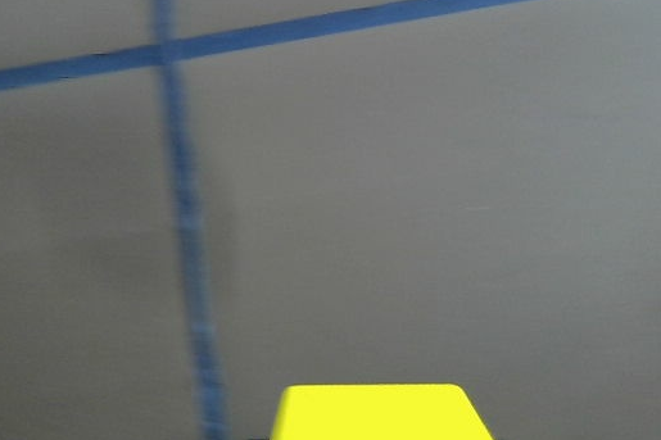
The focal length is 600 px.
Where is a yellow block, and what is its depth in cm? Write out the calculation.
Pixel: (325, 420)
Edges: (276, 420), (480, 420)
Apparent size = 480 - 276 = 204 px
Physical size ~ 4.5 cm
Distance from the camera = focal length * physical size / apparent size = 600 * 4.5 / 204 = 13.2 cm
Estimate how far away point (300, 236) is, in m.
0.268
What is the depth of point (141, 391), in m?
0.267
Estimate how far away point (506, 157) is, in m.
0.271
